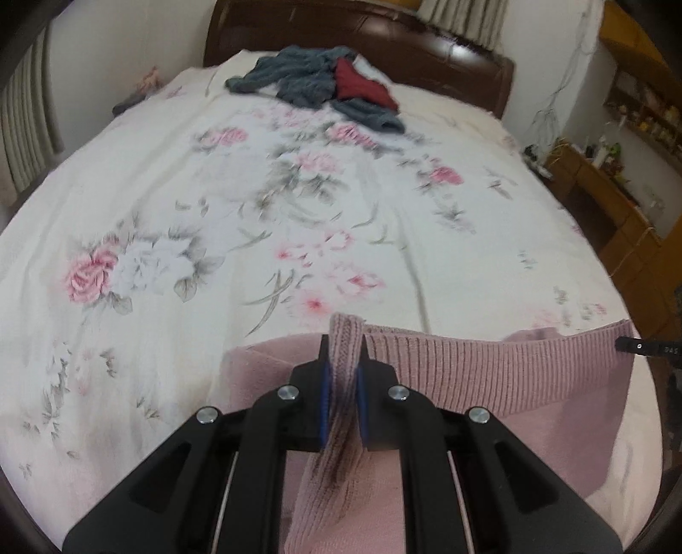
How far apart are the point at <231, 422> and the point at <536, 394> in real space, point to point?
223 mm
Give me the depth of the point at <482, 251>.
421 mm
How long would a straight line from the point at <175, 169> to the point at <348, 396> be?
491 mm
